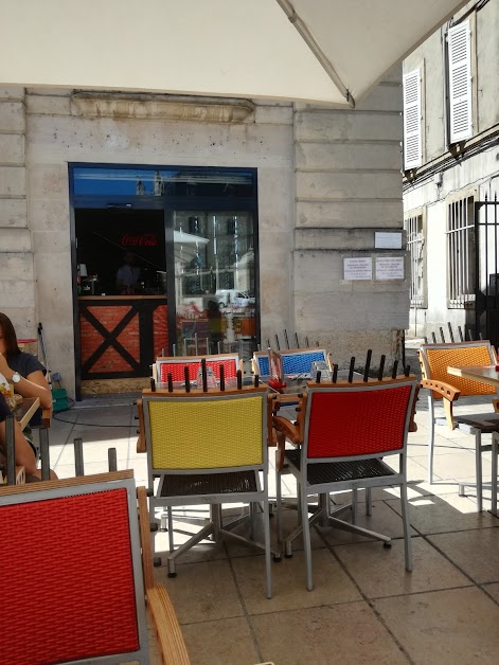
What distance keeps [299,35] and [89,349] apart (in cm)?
622

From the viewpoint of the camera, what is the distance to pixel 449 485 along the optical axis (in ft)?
14.4

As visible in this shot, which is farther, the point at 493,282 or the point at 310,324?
the point at 493,282

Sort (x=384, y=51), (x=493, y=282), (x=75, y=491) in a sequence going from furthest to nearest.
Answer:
(x=493, y=282)
(x=384, y=51)
(x=75, y=491)

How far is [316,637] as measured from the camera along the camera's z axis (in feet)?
8.21

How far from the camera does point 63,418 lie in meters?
7.18

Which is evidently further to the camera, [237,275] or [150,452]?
[237,275]

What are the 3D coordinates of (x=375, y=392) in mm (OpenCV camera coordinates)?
(647, 307, 2951)

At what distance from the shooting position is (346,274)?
8586mm

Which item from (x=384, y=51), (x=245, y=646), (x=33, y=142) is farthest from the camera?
(x=33, y=142)

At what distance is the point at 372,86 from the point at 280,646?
287cm

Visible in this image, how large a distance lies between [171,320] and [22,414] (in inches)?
215

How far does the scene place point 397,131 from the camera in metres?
8.65

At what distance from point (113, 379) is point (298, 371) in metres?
4.18

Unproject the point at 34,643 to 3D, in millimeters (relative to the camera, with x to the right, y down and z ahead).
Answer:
(-559, 808, 1493)

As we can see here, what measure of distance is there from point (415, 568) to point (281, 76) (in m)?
2.93

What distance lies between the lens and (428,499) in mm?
4125

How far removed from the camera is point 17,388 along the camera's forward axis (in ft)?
11.6

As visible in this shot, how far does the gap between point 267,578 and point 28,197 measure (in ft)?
21.5

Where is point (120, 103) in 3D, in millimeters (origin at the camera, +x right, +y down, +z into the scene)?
(-1758, -3120, 7816)

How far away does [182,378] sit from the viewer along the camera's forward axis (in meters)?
4.78

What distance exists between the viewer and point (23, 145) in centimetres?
761
